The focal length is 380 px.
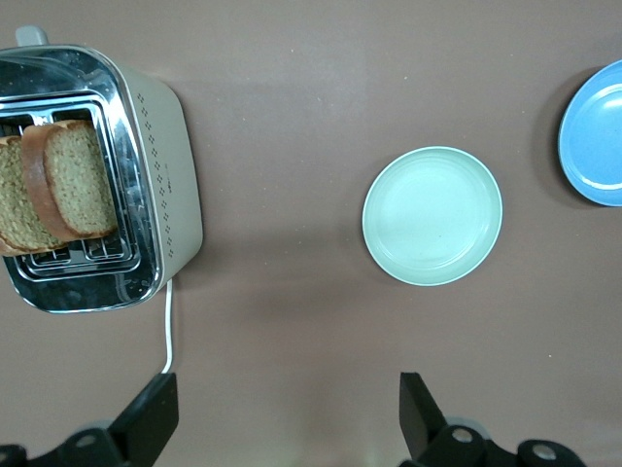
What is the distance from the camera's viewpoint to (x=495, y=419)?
24.88 inches

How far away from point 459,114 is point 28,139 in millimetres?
491

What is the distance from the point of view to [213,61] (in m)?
0.495

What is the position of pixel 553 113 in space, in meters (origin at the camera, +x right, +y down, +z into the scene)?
(0.334, -0.174, 0.521)

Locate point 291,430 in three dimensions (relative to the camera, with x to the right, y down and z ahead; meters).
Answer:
(-0.039, 0.322, 0.626)

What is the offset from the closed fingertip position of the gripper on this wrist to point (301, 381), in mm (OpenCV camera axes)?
(-10, 170, 441)

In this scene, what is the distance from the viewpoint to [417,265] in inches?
22.03

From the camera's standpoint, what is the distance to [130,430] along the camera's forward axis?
113 mm

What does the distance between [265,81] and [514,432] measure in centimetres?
69.2

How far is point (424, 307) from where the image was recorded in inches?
22.94

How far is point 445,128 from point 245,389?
0.501 metres

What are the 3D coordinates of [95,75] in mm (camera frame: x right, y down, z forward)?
(-192, -142, 327)

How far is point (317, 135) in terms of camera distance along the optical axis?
1.706 feet

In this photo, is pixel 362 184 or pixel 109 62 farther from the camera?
pixel 362 184

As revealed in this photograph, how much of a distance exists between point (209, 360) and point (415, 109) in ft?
1.590

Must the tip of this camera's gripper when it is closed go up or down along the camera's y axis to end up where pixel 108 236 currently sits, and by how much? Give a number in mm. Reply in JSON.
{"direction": "up", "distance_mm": 63}

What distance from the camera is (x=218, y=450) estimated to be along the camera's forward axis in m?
0.631

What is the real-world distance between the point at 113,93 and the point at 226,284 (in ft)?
1.013

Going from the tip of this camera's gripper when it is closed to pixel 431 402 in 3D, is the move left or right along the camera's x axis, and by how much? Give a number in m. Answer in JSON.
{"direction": "right", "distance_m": 0.049}

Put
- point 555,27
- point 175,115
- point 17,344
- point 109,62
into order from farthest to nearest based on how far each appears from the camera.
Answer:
point 17,344
point 555,27
point 175,115
point 109,62

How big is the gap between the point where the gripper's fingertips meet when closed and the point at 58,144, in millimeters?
290

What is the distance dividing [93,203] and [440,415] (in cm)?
35.3

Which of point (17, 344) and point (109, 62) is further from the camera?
point (17, 344)

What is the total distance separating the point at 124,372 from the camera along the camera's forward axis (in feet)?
1.934

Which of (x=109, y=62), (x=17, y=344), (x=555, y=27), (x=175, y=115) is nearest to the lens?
(x=109, y=62)

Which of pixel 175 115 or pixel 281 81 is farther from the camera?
pixel 281 81

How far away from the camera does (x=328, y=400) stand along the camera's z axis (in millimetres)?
614
